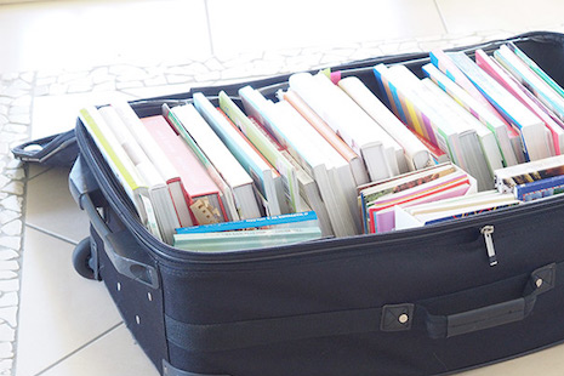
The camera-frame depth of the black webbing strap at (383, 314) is 1.79 metres.
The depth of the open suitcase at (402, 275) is 1.77 metres.
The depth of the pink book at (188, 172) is 1.87 metres.
